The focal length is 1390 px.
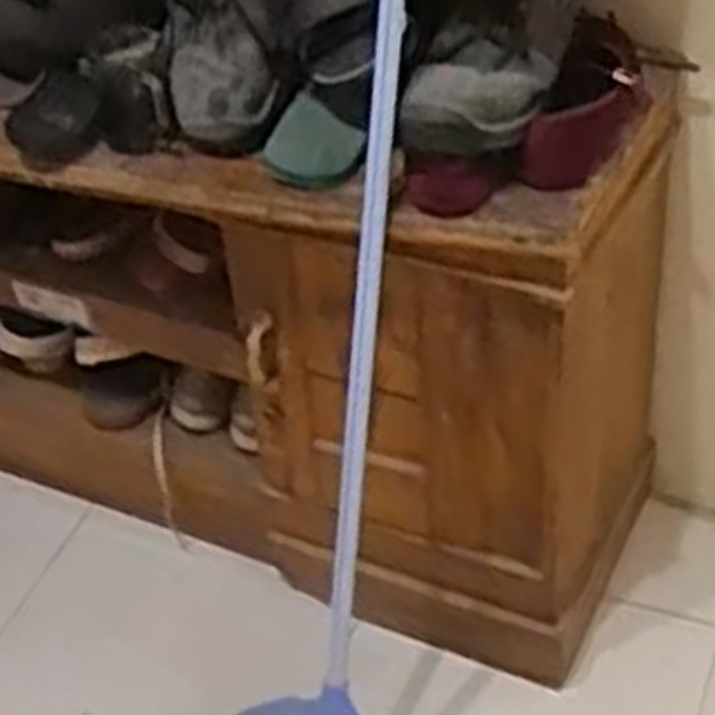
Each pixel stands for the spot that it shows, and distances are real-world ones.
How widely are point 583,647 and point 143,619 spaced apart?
51.5 centimetres

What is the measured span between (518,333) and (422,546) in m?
0.27

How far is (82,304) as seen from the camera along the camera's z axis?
1472 mm

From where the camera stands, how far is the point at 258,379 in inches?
53.61

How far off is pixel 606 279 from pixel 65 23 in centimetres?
56.0

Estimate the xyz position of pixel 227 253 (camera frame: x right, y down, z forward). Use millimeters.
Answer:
(-125, -100, 1340)

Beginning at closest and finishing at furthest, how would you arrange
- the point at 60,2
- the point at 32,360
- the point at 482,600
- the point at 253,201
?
the point at 253,201
the point at 60,2
the point at 482,600
the point at 32,360

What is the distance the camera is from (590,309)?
1249 mm

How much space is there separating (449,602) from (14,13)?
722mm

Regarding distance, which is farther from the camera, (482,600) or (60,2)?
(482,600)

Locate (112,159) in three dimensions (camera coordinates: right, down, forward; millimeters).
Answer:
(-215, -173, 1224)

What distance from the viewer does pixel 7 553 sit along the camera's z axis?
5.271ft

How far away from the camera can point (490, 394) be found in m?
1.30

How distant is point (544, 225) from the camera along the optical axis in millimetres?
1131

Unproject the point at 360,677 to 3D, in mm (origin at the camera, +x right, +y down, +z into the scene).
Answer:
(3, 333, 1432)

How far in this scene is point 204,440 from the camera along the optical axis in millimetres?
1553

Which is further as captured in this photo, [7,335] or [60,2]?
[7,335]

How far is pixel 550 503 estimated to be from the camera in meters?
1.38

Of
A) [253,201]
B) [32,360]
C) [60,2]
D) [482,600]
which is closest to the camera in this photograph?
[253,201]

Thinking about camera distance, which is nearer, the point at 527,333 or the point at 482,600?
the point at 527,333

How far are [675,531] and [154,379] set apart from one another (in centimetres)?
64.8

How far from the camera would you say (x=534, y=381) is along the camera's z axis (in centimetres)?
128.3

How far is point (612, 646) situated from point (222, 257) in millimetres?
592
